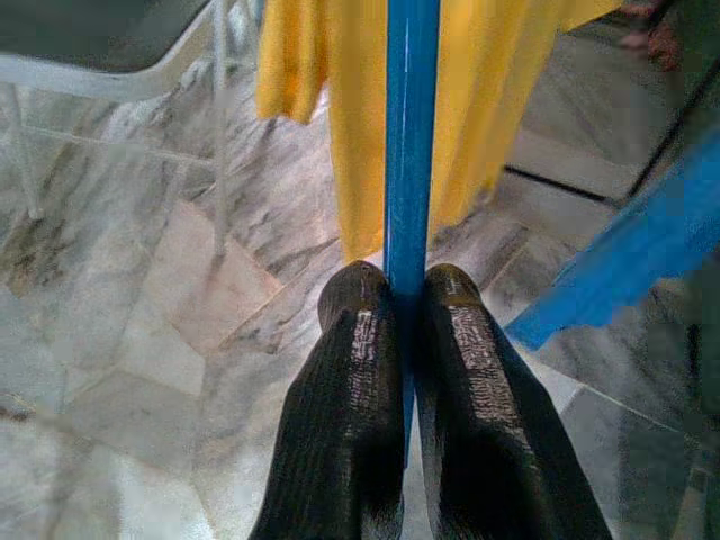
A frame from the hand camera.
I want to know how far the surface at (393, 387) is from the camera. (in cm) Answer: 6.2
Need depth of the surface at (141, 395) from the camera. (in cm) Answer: 82.3
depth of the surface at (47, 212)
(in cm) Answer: 99.5
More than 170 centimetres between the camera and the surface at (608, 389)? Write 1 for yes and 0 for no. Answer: 0
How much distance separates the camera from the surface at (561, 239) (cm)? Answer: 102.8
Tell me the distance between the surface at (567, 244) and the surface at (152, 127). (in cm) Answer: 102.8
